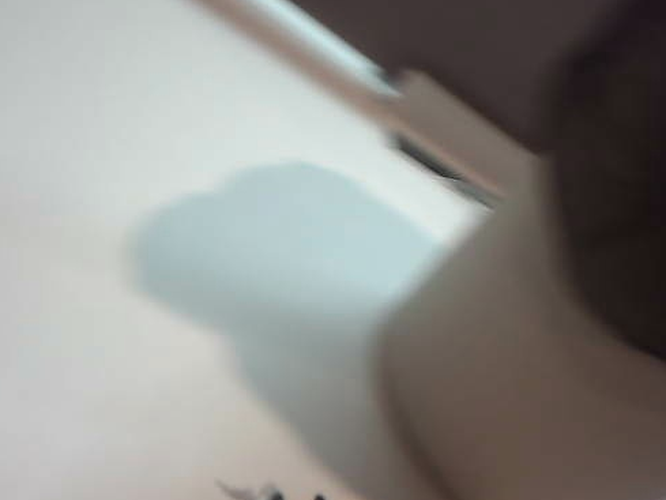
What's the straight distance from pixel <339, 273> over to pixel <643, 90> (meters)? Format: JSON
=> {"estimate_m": 0.229}
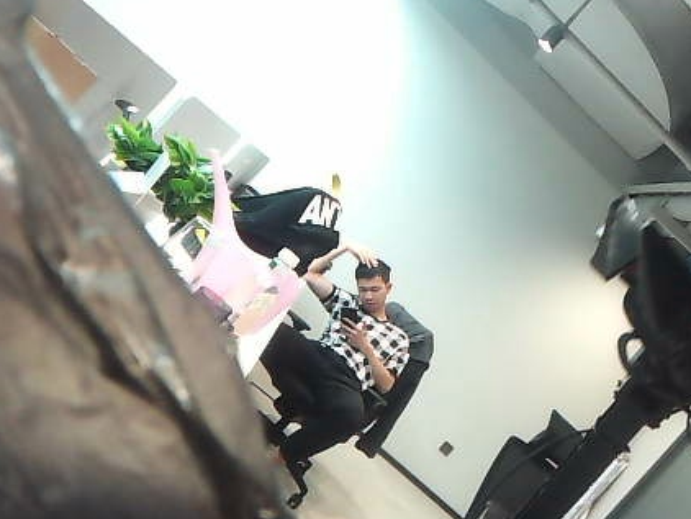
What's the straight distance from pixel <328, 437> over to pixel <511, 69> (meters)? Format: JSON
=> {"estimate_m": 3.065}
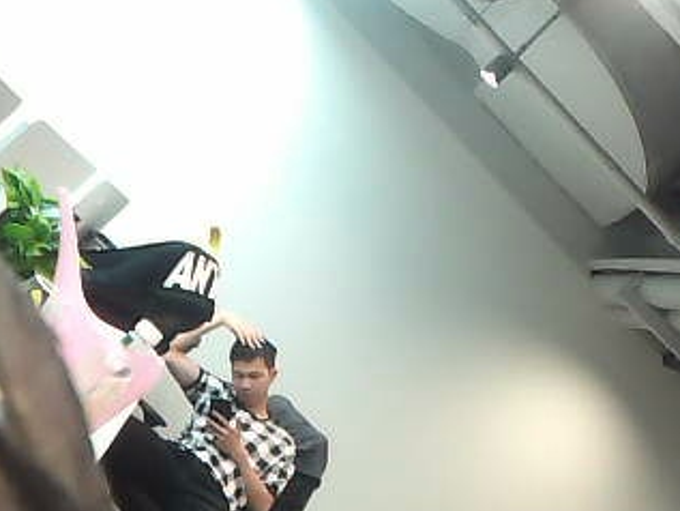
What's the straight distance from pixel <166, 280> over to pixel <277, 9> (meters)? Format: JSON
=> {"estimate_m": 3.364}
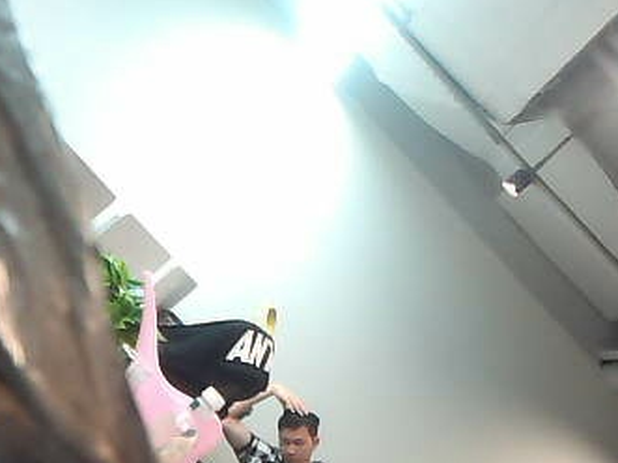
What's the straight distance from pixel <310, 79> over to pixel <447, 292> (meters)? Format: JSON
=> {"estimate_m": 1.604}
